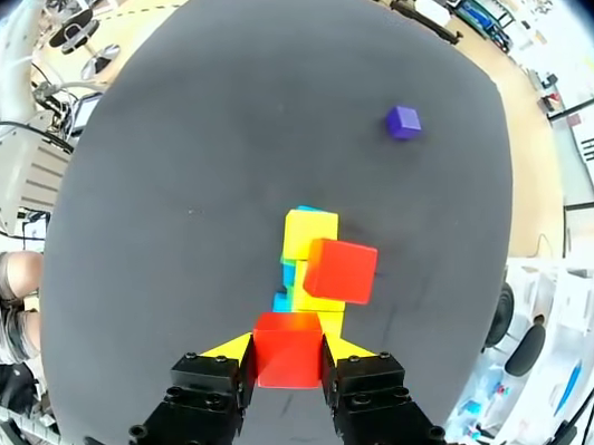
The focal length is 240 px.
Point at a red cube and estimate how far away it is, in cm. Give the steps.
Location: (342, 267)
Edges: (335, 299), (345, 242)
Size in the image = sqrt((345 - 335)^2 + (299 - 242)^2) = 58 px
True size: about 2.9 cm
Distance from the camera = focal length * true size / size in the image = 240 * 2.9 / 58 = 12.0 cm
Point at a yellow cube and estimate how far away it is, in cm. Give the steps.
Location: (305, 225)
Edges: (285, 234), (337, 234)
Size in the image = 337 - 285 = 52 px
True size: about 3.2 cm
Distance from the camera = focal length * true size / size in the image = 240 * 3.2 / 52 = 14.8 cm
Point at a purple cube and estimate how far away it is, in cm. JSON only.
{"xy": [402, 119], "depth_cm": 22.0}
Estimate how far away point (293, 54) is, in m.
0.230
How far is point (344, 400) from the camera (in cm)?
6.8
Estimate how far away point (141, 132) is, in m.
0.207
